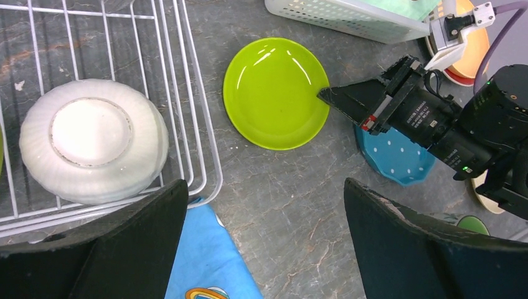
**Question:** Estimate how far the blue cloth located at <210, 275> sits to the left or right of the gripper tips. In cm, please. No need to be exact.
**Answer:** Left by 6 cm

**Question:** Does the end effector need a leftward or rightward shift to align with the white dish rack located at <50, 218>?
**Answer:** Left

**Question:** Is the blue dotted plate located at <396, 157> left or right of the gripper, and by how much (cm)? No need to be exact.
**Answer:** Right by 23 cm

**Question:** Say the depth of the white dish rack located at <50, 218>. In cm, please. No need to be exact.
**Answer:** 22 cm

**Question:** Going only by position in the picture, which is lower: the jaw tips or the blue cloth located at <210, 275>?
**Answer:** The blue cloth located at <210, 275>

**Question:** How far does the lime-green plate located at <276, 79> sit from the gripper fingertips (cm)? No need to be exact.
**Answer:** 26 cm

